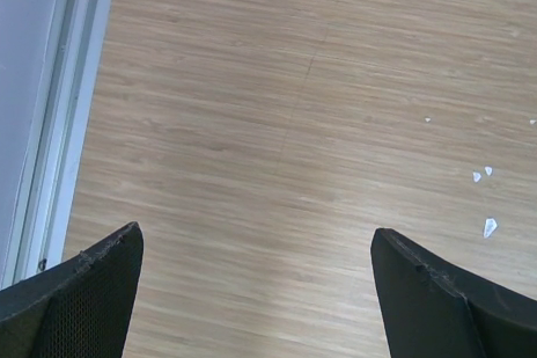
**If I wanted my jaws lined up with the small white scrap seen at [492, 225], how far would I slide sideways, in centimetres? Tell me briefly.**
Measured left/right from the fingertips, the small white scrap seen at [492, 225] sits 18.0 centimeters right.

